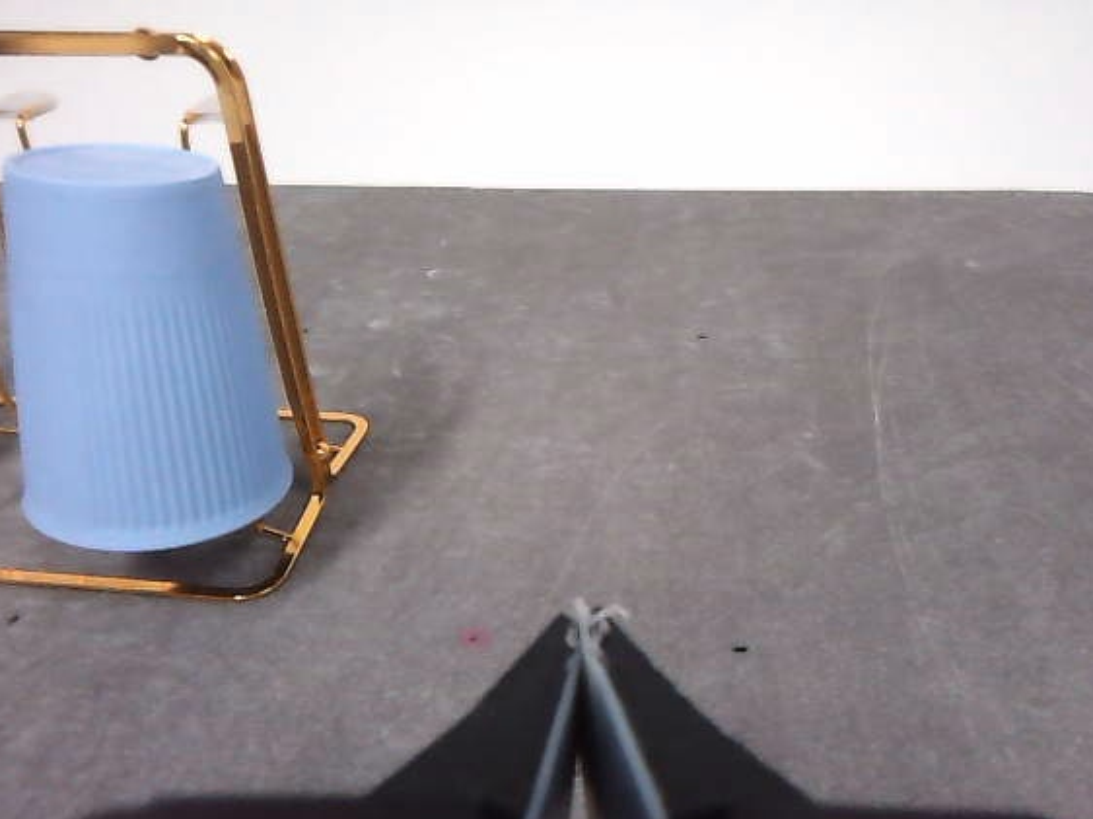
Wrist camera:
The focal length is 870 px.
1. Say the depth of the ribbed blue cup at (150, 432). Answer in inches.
approx. 10.1 inches
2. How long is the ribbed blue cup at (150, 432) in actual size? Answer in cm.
approx. 11.8 centimetres
